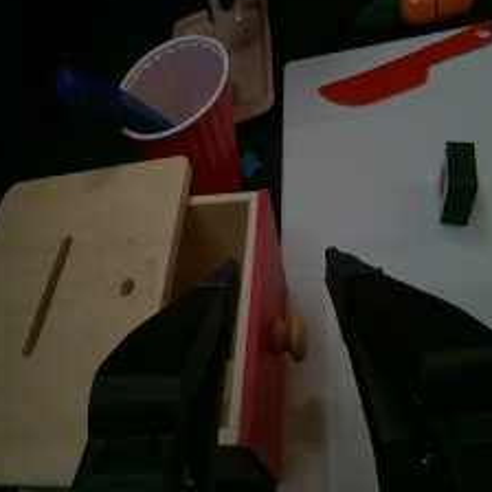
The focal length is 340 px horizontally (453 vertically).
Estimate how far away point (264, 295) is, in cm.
18.6
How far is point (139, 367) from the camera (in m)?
0.08
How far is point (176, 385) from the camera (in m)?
0.07
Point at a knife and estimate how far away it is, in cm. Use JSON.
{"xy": [405, 73], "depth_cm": 34.8}
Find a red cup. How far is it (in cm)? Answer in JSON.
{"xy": [183, 80], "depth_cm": 30.1}
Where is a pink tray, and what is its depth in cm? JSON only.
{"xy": [247, 42], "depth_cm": 43.9}
